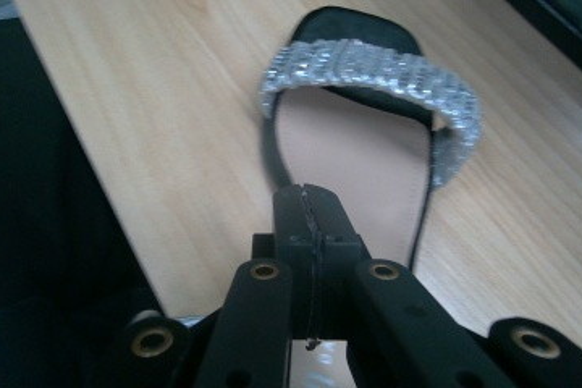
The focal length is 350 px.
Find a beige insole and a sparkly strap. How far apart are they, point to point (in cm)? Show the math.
Beige insole: at (353, 147), depth ≈ 18.0 cm
Sparkly strap: at (345, 62), depth ≈ 15.0 cm
Offset across the image ≈ 3.4 cm
Depth offset = 18.0 - 15.0 = 3.0 cm
Total distance = √(offset across the image² + depth offset²) = √(3.4² + 3.0²) = 4.5 cm
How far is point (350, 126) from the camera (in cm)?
18.3
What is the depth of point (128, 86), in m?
0.200
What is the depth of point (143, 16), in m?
0.216
